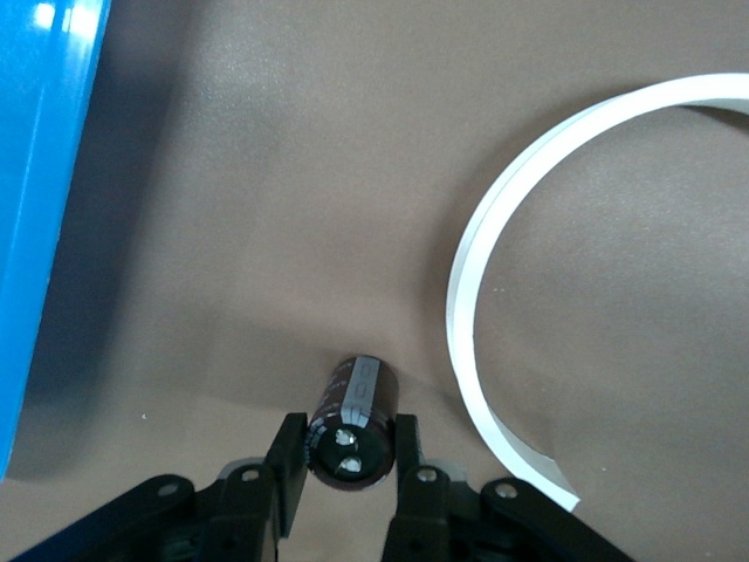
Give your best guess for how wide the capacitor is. That'd be about 0.027 m.
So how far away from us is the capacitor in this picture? Maybe 0.140 m.
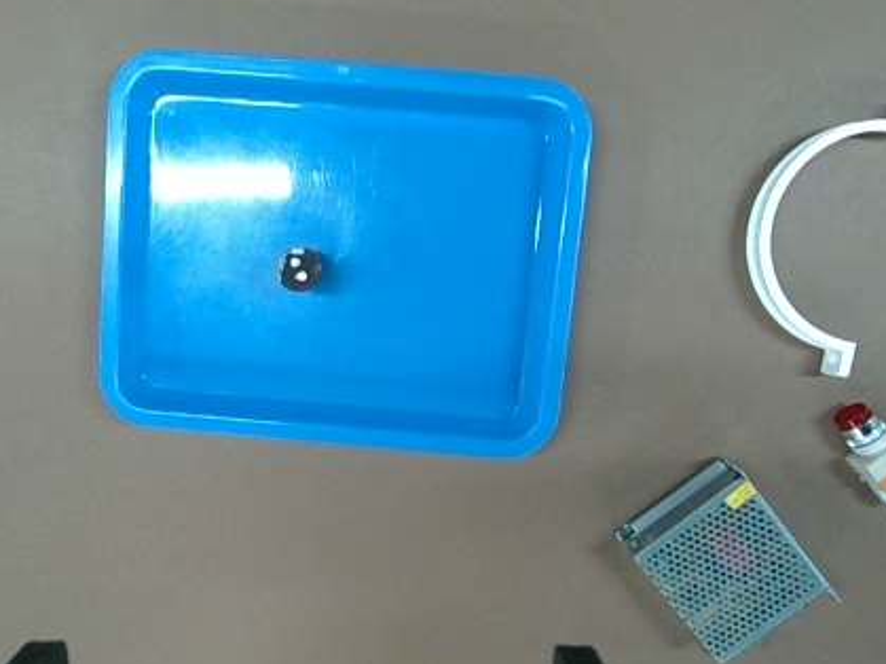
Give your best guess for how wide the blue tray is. That'd be about 0.330 m.
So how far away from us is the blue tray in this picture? Maybe 0.593 m.
